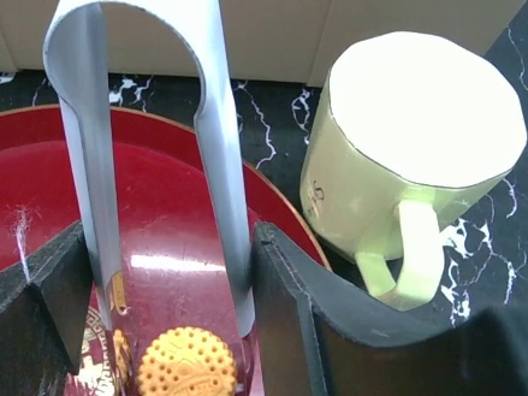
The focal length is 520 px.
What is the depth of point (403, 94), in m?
0.224
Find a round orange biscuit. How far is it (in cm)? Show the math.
Location: (187, 374)
Edges: (136, 377), (237, 377)
Apparent size = 237 - 136 = 101 px
Real size ~ 4.9 cm
Distance = focal length * real size / apparent size = 520 * 4.9 / 101 = 25.2 cm
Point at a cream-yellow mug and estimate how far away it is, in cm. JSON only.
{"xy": [415, 136], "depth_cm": 21.3}
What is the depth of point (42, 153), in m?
0.328
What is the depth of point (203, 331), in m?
0.267
